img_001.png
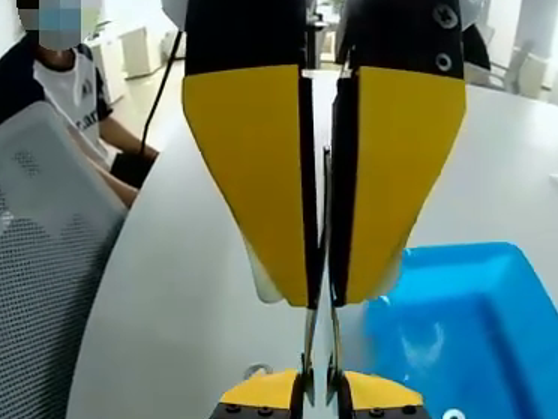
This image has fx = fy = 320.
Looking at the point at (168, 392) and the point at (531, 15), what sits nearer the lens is the point at (168, 392).
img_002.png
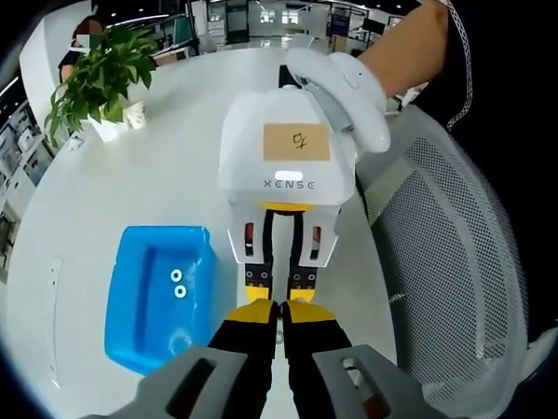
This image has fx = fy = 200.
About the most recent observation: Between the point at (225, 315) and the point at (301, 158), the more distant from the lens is the point at (225, 315).
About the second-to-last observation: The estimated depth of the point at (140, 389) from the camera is 0.169 m.
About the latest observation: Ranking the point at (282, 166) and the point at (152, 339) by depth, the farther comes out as the point at (152, 339).
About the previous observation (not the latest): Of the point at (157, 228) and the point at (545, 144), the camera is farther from the point at (545, 144).
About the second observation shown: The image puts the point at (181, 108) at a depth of 0.475 m.
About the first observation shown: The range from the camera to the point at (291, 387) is 0.087 m.
